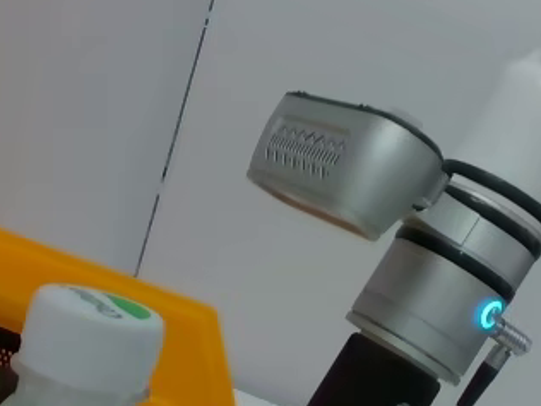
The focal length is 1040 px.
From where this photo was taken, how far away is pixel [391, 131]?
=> 0.40 m
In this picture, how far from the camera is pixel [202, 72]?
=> 0.93 m
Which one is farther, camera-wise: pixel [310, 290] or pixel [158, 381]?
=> pixel [310, 290]
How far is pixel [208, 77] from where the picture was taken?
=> 0.92 m
